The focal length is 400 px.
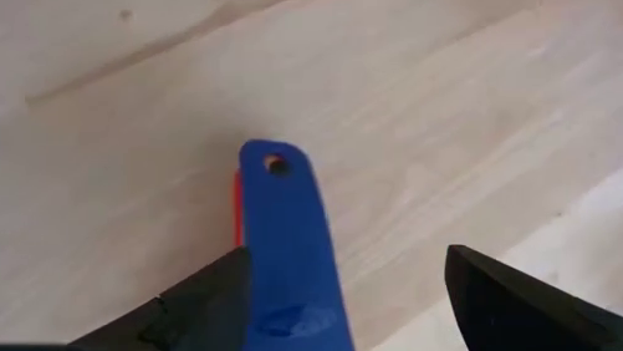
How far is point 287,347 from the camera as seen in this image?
3.94 inches

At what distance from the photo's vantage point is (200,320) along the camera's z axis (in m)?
0.07

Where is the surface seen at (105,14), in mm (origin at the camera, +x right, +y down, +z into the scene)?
(-70, -55, 138)

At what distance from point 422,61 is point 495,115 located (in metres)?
0.06

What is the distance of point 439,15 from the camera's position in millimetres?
194

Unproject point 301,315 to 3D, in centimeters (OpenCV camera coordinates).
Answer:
(-0.3, 3.8, 10.6)

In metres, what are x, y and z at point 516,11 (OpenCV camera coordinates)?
(0.108, -0.086, 0.214)

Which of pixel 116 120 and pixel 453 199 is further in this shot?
pixel 453 199

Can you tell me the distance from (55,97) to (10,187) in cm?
3.5

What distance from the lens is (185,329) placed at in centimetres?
6.2

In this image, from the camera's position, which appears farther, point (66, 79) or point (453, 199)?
point (453, 199)

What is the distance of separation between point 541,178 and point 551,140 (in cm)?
2.5

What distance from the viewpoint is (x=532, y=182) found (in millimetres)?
251

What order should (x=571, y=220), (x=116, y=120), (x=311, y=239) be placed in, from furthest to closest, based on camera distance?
(x=571, y=220) → (x=116, y=120) → (x=311, y=239)

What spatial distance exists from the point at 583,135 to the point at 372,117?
0.16 metres

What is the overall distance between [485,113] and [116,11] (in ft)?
0.60

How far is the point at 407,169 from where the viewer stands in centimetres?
20.7

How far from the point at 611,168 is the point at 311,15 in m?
0.25

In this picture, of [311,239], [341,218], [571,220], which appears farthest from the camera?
[571,220]

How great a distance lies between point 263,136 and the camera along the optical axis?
6.72 inches

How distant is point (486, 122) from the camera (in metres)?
0.22

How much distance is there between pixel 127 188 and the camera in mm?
153

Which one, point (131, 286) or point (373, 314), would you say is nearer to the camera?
point (131, 286)
